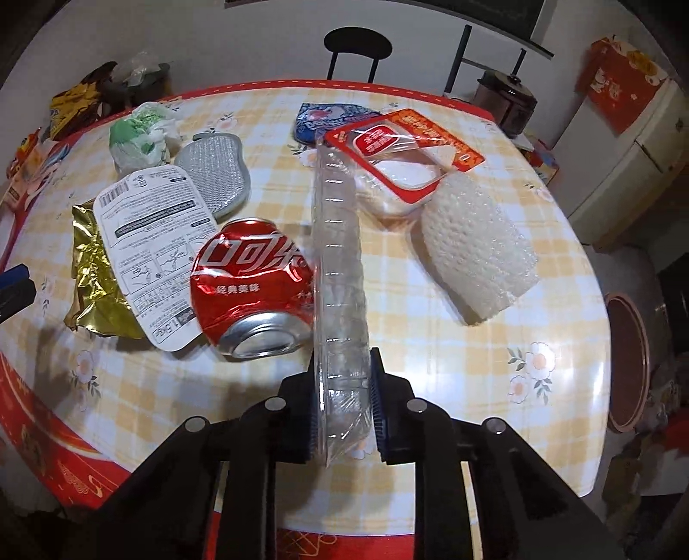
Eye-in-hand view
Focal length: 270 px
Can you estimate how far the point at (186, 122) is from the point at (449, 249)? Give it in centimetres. 46.4
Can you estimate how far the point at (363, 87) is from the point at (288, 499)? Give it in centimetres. 59.8
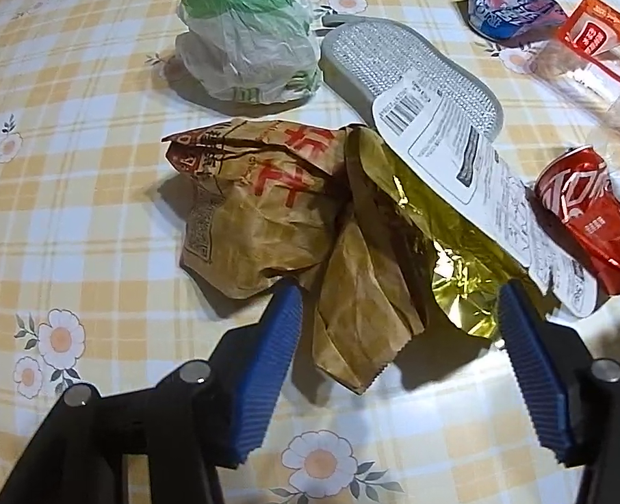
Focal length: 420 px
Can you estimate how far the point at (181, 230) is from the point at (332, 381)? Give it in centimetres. 13.2
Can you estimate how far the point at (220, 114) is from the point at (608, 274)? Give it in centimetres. 29.0
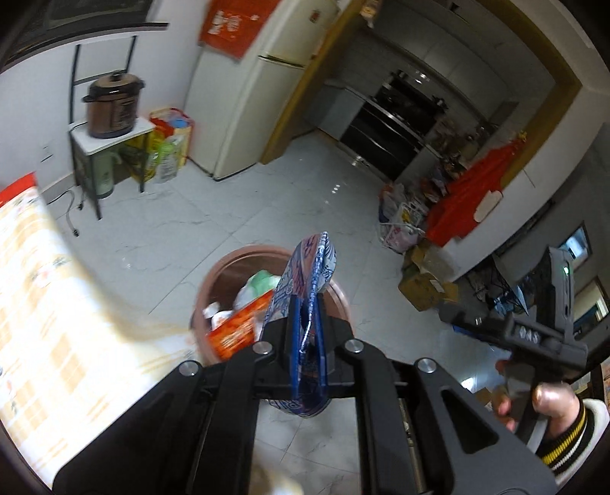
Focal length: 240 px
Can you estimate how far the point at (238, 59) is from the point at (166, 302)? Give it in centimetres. 125.6
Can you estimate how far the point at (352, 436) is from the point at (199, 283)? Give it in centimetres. 104.3
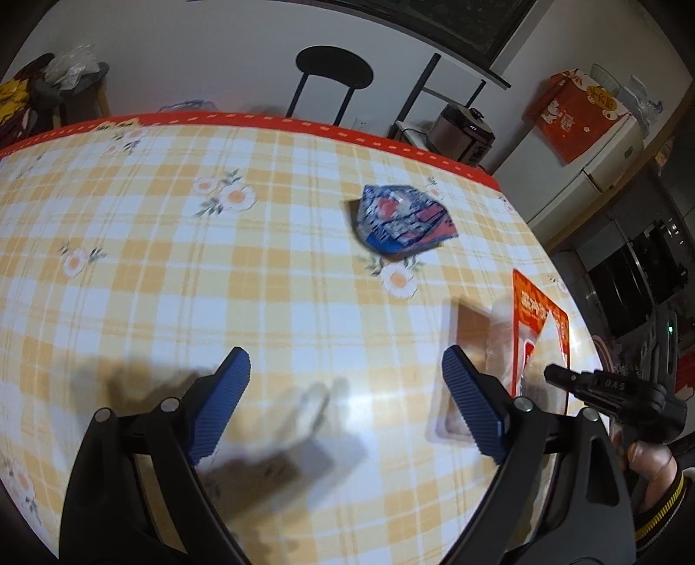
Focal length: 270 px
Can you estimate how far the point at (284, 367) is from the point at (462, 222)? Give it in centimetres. 30.0
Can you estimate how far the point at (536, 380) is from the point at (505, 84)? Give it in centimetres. 161.5
